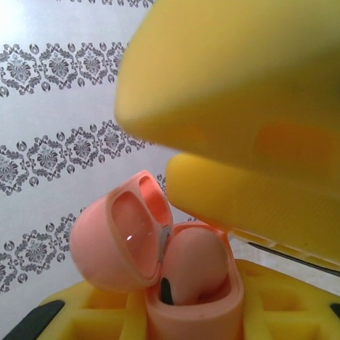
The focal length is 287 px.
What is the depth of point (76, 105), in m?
0.478
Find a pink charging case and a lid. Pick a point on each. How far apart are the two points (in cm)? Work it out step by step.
Pink charging case: at (222, 310), depth ≈ 5.4 cm
Lid: at (116, 242), depth ≈ 5.1 cm
Difference across the image ≈ 2.4 cm
Depth difference = 5.4 - 5.1 = 0.3 cm
Straight-line distance = sqrt(difference across the image^2 + depth difference^2) = sqrt(2.4^2 + 0.3^2) = 2.4 cm
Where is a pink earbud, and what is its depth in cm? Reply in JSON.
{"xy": [196, 264], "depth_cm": 6.2}
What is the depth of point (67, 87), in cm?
46.4
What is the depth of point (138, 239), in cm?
6.6
